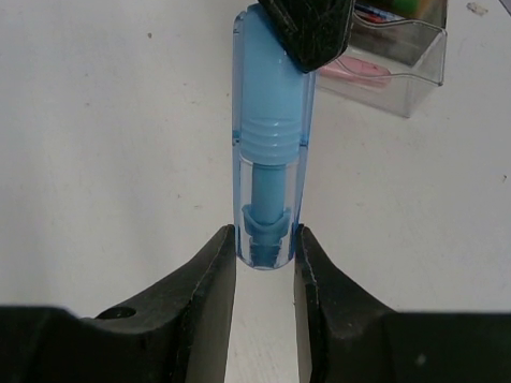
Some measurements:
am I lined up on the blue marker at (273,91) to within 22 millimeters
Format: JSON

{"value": false}

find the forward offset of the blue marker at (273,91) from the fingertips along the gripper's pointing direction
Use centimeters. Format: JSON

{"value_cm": 1.8}

